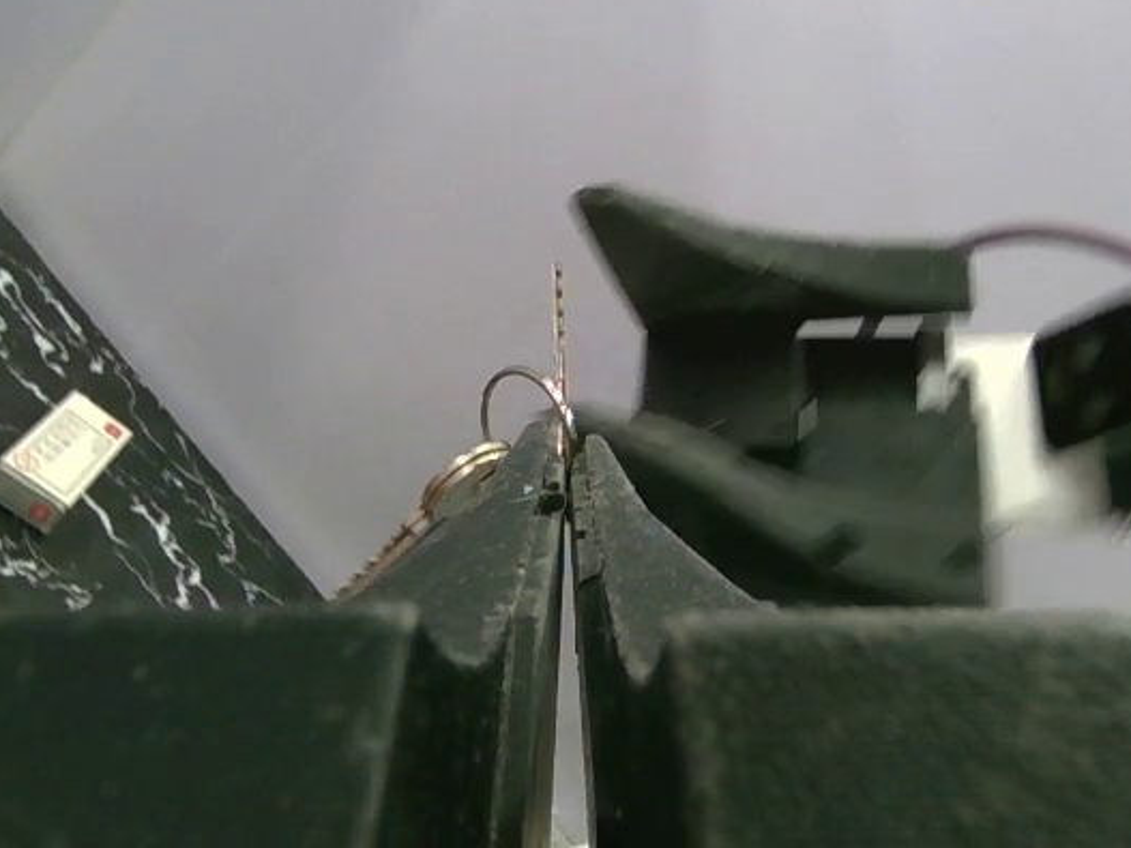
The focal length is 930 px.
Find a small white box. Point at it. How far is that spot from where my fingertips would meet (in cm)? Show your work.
Where the fingertips would meet: at (564, 452), depth ~ 14.9 cm
Small white box: at (37, 481), depth ~ 64.2 cm
Forward = object depth - fingertip depth = 64.2 - 14.9 = 49.3 cm
Right of the fingertips ~ -37.6 cm
Down from the fingertips ~ 8.0 cm
Total distance = sqrt(forward**2 + right**2 + down**2) = sqrt(49.3**2 + (-37.6)**2 + 8.0**2) = 62.5 cm
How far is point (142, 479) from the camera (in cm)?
77.3
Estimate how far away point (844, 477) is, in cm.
26.0
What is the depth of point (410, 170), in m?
0.81
